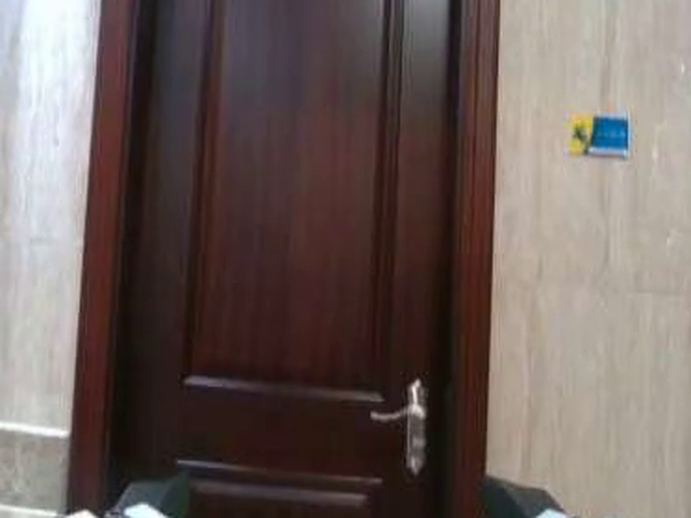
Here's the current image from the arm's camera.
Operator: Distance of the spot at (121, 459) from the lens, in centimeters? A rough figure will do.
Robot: 121
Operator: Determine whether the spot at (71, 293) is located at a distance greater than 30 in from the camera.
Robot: Yes.
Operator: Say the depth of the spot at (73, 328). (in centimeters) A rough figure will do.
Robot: 117
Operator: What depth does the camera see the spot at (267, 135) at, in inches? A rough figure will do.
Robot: 53
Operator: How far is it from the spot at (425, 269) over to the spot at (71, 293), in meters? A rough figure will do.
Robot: 0.74
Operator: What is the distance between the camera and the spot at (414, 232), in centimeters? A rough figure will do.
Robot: 134
